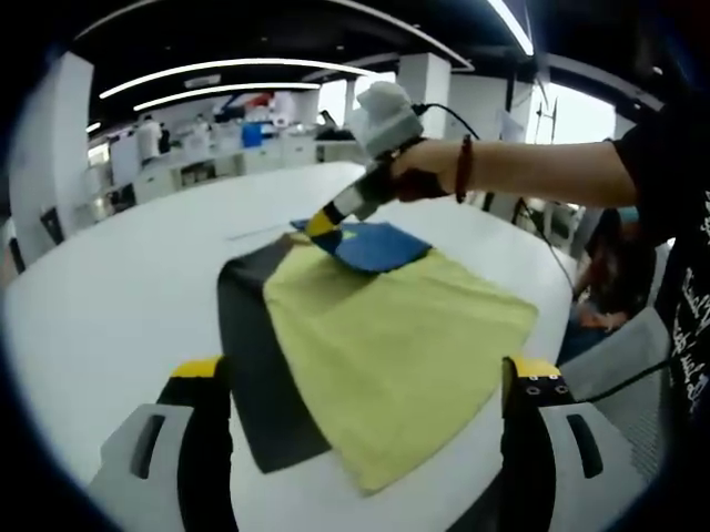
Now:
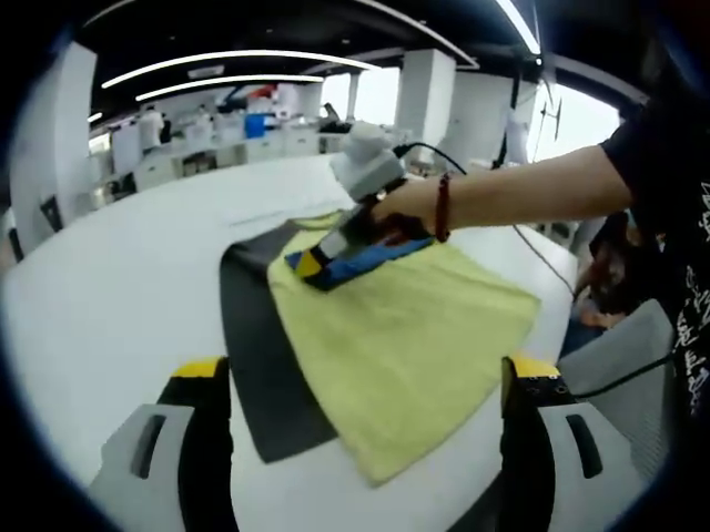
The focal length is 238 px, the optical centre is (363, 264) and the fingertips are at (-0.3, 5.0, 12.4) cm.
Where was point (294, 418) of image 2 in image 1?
[289, 432]
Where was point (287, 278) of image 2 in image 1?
[283, 294]
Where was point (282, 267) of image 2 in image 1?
[278, 283]
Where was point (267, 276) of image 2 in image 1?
[263, 294]
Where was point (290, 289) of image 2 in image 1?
[285, 306]
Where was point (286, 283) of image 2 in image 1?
[282, 299]
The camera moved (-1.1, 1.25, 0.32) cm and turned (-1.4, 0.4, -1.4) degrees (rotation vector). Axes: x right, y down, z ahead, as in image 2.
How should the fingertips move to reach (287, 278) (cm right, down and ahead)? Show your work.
In image 1: (283, 294)
Lens distortion: small
Without the rotation = (283, 294) rotated by (1.4, -0.4, 1.4) degrees = (281, 286)
Parallax in y = 286 − 278 = 8 px, too small to triangulate
Depth by eye ≈ 30.8 cm
Right of the camera ≈ -10.2 cm
Down from the camera ≈ 1.9 cm
From the fingertips = (right, down, depth) − fingertips = (-10.2, 1.9, 30.8) − (-0.3, 5.0, 12.4) = (-9.9, -3.1, 18.4) cm
Between the fingers? no
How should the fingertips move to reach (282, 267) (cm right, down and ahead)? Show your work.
In image 1: (278, 283)
Lens distortion: small
Without the rotation = (278, 283) rotated by (1.4, -0.4, 1.4) degrees = (276, 275)
Parallax in y = 275 − 267 = 8 px, too small to triangulate
Depth by eye ≈ 32.7 cm
Right of the camera ≈ -11.7 cm
Down from the camera ≈ 0.5 cm
From the fingertips = (right, down, depth) − fingertips = (-11.7, 0.5, 32.7) − (-0.3, 5.0, 12.4) = (-11.4, -4.5, 20.3) cm
Between the fingers? no
